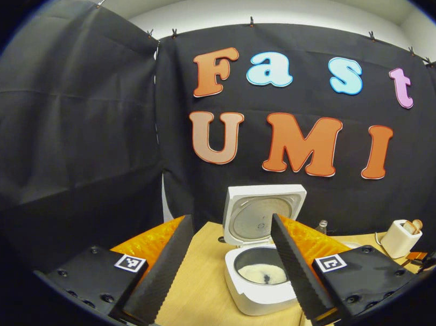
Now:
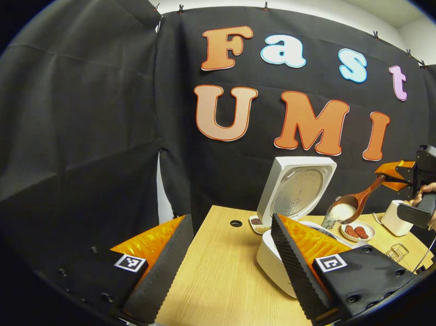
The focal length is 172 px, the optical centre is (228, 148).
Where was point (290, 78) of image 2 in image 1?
[277, 98]
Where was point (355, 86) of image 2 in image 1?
[349, 99]
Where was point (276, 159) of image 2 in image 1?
[229, 189]
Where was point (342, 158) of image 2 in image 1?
[336, 178]
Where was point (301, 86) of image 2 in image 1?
[288, 106]
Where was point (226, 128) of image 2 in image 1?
[218, 152]
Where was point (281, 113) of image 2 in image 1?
[268, 136]
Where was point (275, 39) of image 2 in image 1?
[261, 58]
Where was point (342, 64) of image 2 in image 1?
[333, 76]
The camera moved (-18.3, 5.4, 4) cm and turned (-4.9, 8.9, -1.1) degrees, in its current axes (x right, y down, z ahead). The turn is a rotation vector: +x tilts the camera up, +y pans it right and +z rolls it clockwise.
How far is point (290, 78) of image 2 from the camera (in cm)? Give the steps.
Same point in image 1: (277, 98)
Lens distortion: too large to triangulate
Depth ≈ 73.2 cm
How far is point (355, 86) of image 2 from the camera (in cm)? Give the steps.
Same point in image 1: (349, 99)
Lens distortion: too large to triangulate
Depth ≈ 66.0 cm
